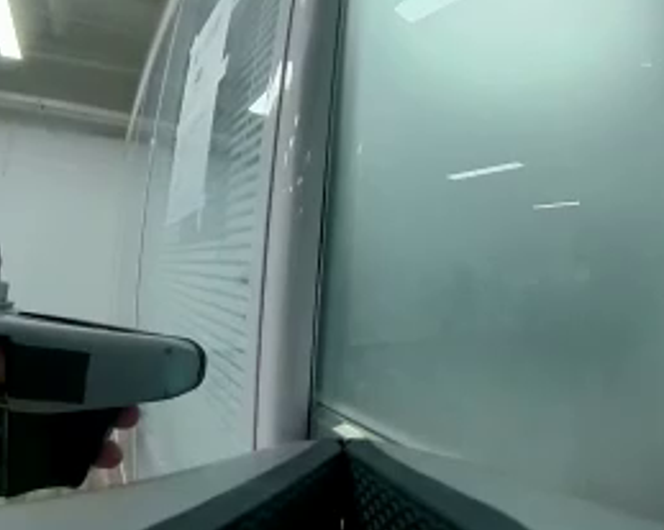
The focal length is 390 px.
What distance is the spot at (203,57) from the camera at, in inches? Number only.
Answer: 27.0
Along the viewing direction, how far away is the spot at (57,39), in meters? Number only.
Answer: 3.346
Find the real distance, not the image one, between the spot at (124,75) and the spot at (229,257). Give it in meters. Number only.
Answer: 4.701
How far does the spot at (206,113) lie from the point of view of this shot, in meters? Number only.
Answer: 0.606
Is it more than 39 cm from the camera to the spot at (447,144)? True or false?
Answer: false
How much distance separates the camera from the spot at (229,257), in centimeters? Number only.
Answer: 44.0
